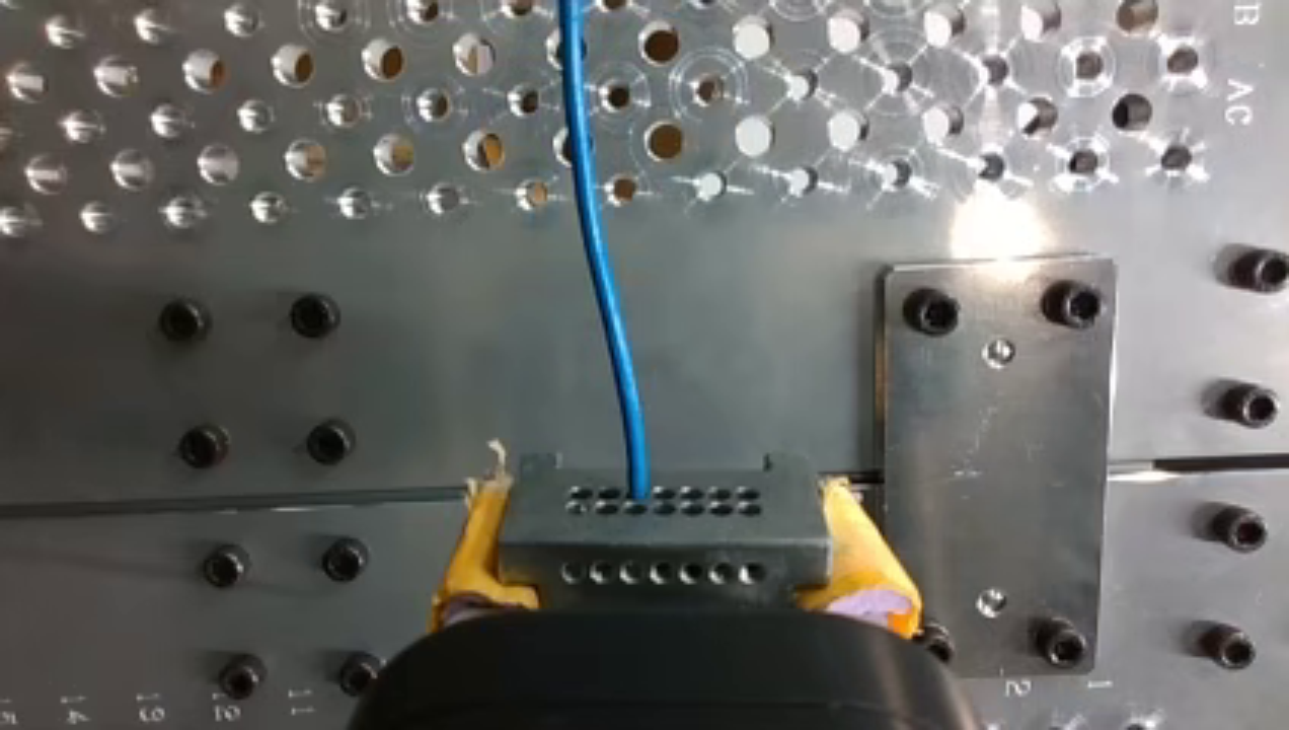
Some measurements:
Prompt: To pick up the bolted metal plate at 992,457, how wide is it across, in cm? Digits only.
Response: 5.2

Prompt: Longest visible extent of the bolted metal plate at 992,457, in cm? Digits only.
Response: 10.0

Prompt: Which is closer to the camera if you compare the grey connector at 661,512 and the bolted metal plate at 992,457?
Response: grey connector

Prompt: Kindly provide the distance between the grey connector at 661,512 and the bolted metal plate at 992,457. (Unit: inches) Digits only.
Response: 4.8

